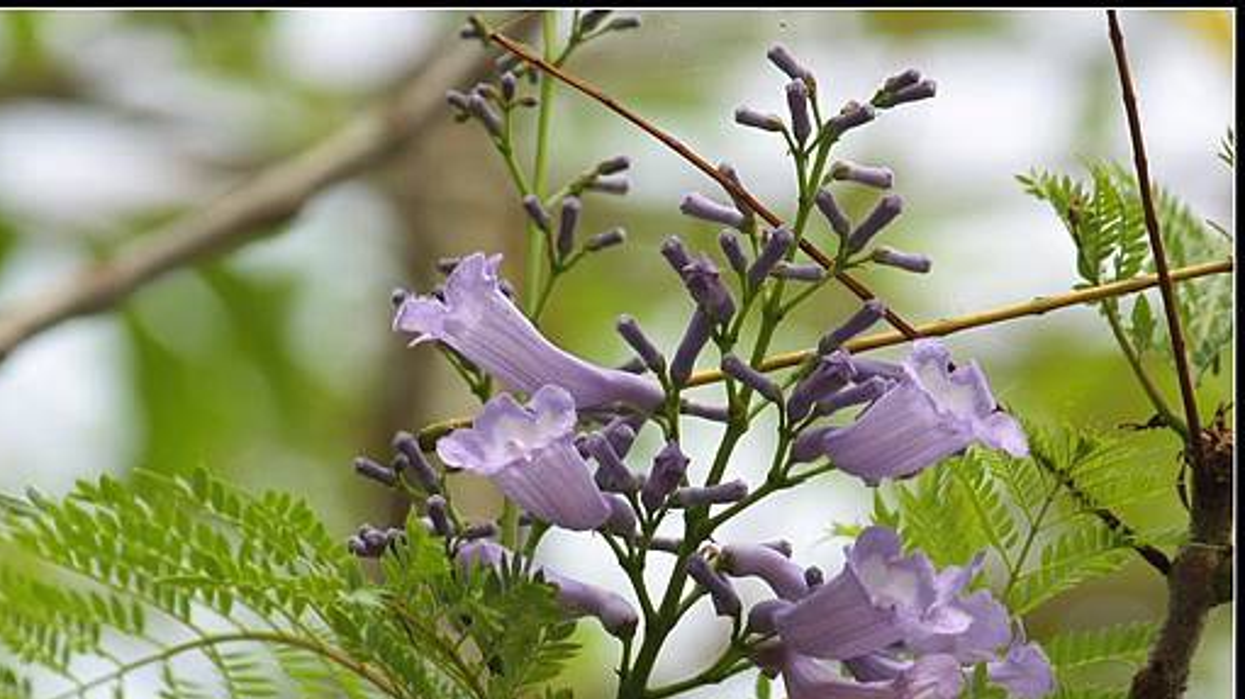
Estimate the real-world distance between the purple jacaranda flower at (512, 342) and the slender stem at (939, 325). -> Looks like 83mm.
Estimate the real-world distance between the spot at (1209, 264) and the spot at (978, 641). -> Looks like 137mm.
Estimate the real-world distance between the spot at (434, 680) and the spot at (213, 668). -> Looks like 70mm.
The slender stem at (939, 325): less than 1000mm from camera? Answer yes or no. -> Yes
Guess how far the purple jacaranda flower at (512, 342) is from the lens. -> I'd estimate 533mm.
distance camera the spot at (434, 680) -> 526mm from the camera.
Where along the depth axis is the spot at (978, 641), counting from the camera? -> Maybe 488mm.
